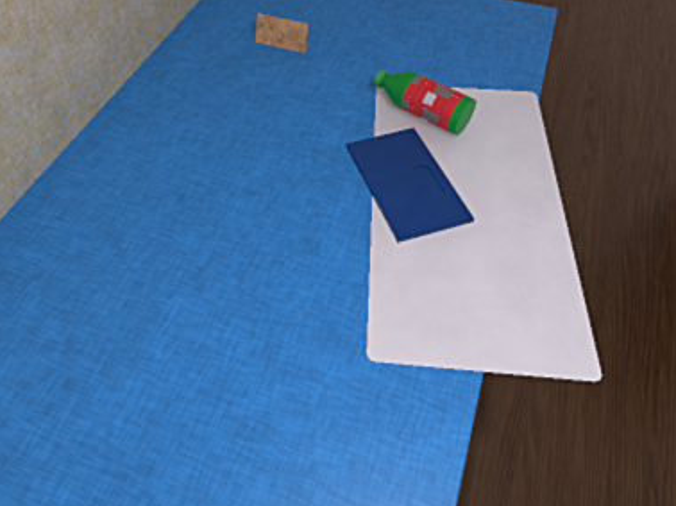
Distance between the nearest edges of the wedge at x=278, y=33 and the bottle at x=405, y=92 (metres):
0.183
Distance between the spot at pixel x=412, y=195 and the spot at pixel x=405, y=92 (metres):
0.203
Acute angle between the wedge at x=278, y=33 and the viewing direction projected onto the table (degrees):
74
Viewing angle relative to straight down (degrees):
36
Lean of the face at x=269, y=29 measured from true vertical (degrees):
20
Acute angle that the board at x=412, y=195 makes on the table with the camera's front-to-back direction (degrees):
23
